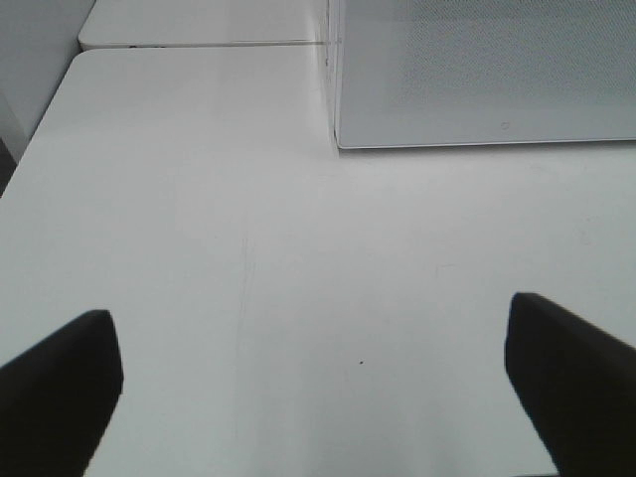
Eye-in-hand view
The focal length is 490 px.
Q1. Please report the distance between the lens and point (486, 370).
1. 14.7 in
2. 7.1 in
A1. 1

Q2. What's the straight distance from point (435, 268) over to point (486, 370)?
1. 1.3 in
2. 6.5 in
3. 3.8 in
4. 2.2 in
A2. 3

Q3. quick q: point (230, 408) farther from cam than point (549, 408)?
1. Yes
2. No
A3. 1

Q4. Which of point (382, 249) and point (218, 22) is at the front, depth-wise?
1. point (218, 22)
2. point (382, 249)
A4. 2

Q5. How much distance separates the camera from point (318, 294)?
1. 16.5 in
2. 9.2 in
3. 5.2 in
A5. 1

Q6. Is point (435, 268) nearer than 7.7 in to the camera or not?
1. No
2. Yes
A6. 1

Q7. Judging from the image, how far is point (230, 408) from point (318, 294)?
1. 17.2 in
2. 33.6 in
3. 8.8 in
4. 4.5 in
A7. 4

